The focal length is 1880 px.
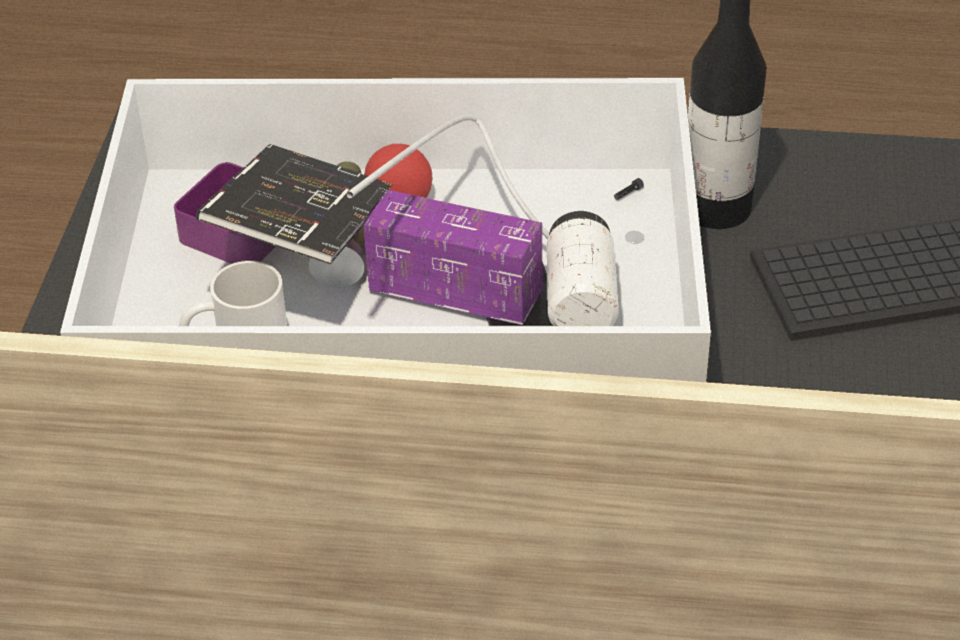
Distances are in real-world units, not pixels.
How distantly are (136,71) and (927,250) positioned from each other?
6.676 ft

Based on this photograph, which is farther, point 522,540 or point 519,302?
point 519,302

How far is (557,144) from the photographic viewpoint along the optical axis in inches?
81.44

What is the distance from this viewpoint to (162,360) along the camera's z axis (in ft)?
4.792

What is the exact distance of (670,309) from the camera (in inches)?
75.57

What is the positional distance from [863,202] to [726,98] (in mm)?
243

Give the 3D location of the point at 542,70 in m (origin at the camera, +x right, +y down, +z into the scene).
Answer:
(0.120, -0.477, 3.590)

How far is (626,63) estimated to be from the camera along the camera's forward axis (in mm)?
3603

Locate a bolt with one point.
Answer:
[630, 188]

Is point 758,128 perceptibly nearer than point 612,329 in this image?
No

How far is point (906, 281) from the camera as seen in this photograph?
6.315 feet

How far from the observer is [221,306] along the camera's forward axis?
5.920 ft

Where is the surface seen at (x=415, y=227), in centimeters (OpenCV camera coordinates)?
(-6.4, -9.2, 187.5)

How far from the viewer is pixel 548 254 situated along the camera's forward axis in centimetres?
189.3

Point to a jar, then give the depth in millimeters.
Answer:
(581, 272), 1829 millimeters

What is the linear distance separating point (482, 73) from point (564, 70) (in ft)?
0.515

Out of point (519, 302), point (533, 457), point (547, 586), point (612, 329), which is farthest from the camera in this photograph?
point (519, 302)

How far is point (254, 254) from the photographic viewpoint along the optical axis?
6.456 ft

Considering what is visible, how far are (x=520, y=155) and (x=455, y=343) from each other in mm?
405
